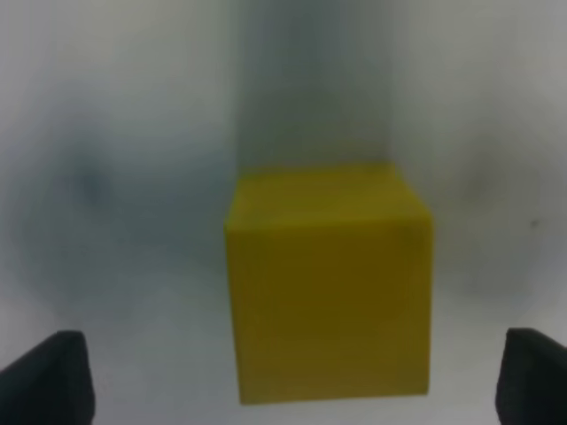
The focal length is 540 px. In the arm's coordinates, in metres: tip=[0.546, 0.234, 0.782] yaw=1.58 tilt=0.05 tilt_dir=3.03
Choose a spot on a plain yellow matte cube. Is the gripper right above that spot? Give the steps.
Plain yellow matte cube: pixel (328, 283)
Where the gripper would land: (303, 346)
Error right in the image ≈ 0.005 m
Error up in the image ≈ 0.021 m
Image right, in the arm's axes = (cos(yaw), sin(yaw)) = (cos(1.58), sin(1.58)) = (-0.009, 1.000)
Image up, in the arm's axes = (-sin(yaw), cos(yaw)) = (-1.000, -0.009)
Move = error right × image right + error up × image up = 0.005 × (-0.009, 1.000) + 0.021 × (-1.000, -0.009) = (-0.021, 0.005) m
Target = tip + move = (0.546, 0.234) + (-0.021, 0.005) = (0.525, 0.239) m
Length of the move = √((-0.021)² + 0.005²) = 0.022 m
Lined up (within 0.02 m)? 0.022 ≥ 0.02, so no
